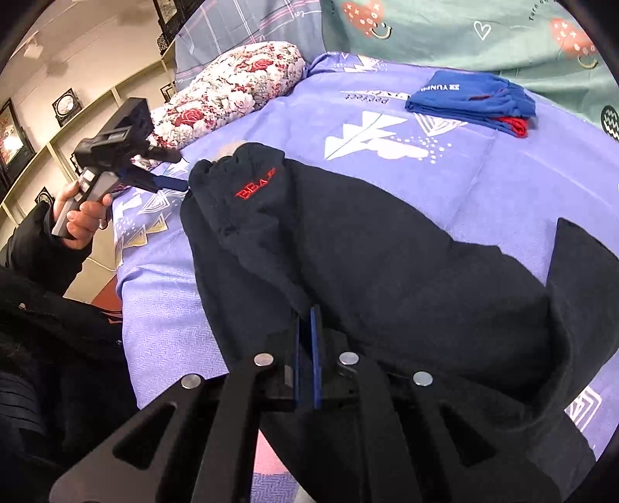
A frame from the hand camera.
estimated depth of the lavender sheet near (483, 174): 214 mm
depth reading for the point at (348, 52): 553 mm
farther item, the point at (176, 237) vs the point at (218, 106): the point at (218, 106)
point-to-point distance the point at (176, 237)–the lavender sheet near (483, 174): 386 mm
